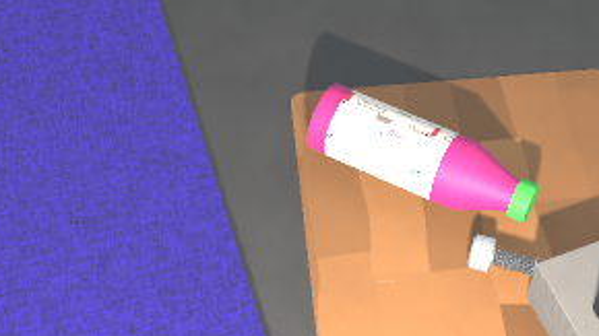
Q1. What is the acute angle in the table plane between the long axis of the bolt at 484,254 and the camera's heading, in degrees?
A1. 69

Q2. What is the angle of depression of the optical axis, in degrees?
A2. 54

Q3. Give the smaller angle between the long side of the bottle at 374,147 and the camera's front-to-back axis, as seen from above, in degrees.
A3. 59

